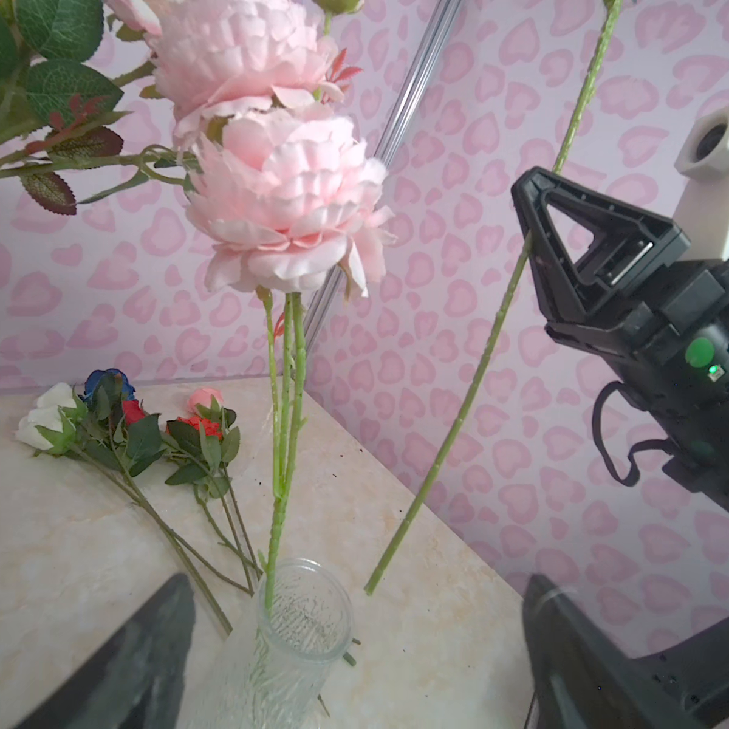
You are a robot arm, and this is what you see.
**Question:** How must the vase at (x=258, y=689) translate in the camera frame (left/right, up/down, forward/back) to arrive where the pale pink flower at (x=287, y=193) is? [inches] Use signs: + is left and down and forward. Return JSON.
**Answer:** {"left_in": -1.4, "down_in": -9.1, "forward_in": -4.5}

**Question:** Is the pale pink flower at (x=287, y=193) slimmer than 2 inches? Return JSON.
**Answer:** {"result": false}

